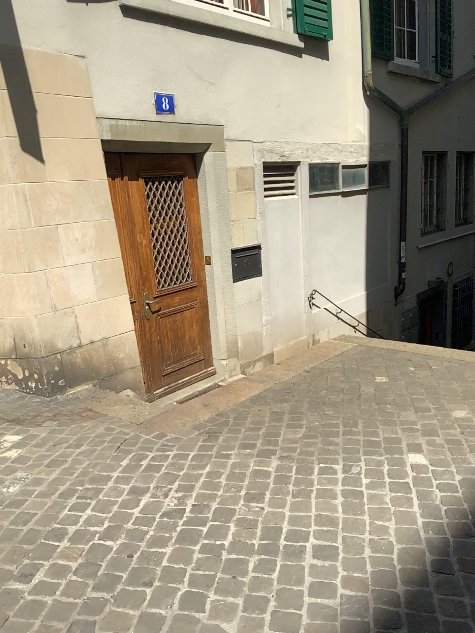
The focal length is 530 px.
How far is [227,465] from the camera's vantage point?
2.66 meters

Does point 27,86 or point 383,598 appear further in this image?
point 27,86

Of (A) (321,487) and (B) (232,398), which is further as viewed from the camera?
(B) (232,398)

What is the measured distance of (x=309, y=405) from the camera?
11.2ft

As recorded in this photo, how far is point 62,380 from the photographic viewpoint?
389cm

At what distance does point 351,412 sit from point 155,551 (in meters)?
1.59

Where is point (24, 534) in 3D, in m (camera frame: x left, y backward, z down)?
(0.88, -2.17, 0.90)

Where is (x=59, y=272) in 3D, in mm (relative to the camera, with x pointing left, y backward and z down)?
(1306, -3852, -311)

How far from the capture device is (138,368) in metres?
4.37

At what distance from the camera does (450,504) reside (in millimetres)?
2254

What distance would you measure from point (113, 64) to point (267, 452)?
3.23m

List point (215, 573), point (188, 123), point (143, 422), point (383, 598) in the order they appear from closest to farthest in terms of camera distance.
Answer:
point (383, 598) → point (215, 573) → point (143, 422) → point (188, 123)

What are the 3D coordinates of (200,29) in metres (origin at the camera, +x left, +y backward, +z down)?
(0.34, -4.78, -2.58)

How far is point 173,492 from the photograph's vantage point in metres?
2.44

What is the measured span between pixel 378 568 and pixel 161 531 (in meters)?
0.86

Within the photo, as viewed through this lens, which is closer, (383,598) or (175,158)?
(383,598)

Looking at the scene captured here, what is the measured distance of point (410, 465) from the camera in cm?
258

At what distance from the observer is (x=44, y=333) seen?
150 inches

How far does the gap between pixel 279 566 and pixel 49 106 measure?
337 cm

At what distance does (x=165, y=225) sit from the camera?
4930mm

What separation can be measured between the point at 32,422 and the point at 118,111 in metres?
2.51

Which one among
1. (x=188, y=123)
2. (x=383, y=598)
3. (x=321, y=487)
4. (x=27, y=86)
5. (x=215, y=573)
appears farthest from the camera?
(x=188, y=123)

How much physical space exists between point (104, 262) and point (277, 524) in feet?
8.64
